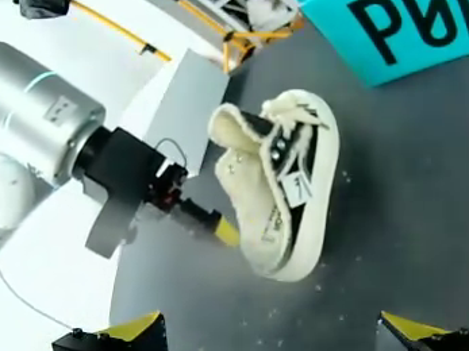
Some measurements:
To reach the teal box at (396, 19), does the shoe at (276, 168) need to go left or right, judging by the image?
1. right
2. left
1.
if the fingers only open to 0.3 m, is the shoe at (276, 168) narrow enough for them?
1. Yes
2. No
1.
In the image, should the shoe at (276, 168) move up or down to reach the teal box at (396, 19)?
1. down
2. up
2.
